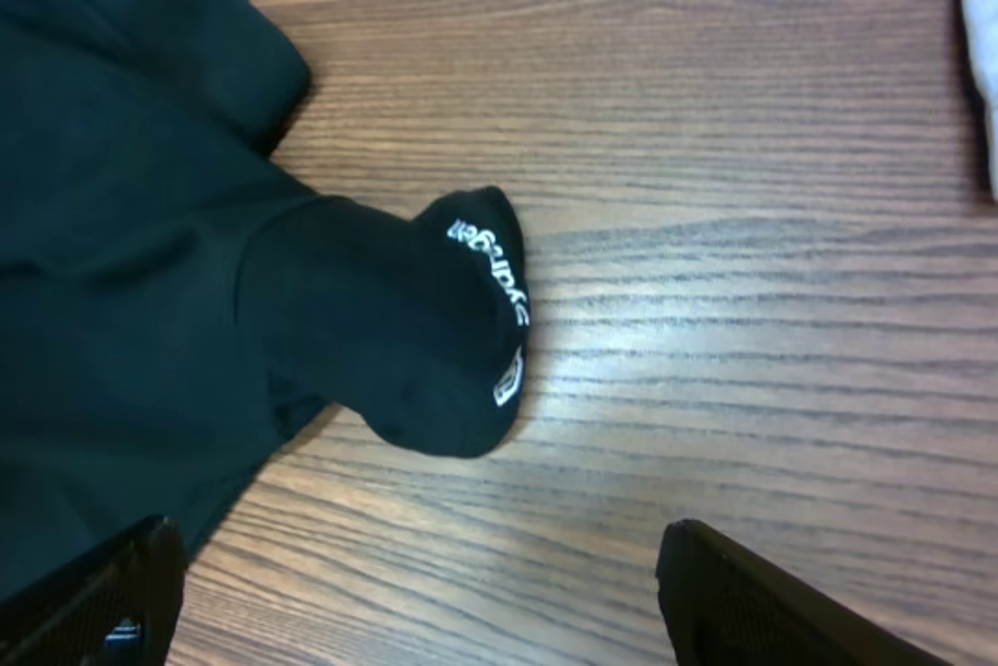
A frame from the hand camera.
Q: Looking at the image, how far left or right of the fingertips is the black fabric at (115, 302), in inches?
A: Left: 5.5 inches
Q: Robot self-check: advance 10 inches in gripper direction; still short of the black fabric at (115, 302)? Write 1 for yes and 0 for no.
A: 0
